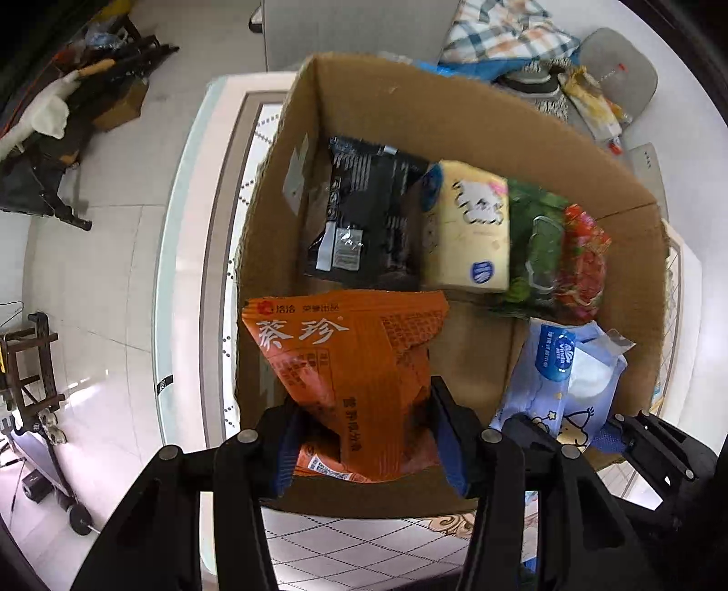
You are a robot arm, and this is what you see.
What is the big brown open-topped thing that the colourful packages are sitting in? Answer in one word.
Box
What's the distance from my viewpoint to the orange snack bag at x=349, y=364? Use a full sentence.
Looking through the camera, the orange snack bag at x=349, y=364 is about 8.5 centimetres away.
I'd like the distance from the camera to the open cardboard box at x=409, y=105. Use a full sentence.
The estimated depth of the open cardboard box at x=409, y=105 from the camera is 14.6 centimetres.
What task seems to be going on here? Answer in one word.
Packing
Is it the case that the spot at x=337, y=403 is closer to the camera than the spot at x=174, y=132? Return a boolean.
True
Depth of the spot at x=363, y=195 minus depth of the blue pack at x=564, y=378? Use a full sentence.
Subtracting the depth of the blue pack at x=564, y=378 from that of the spot at x=363, y=195 gives 9.3 centimetres.
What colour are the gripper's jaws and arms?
They are mostly black.
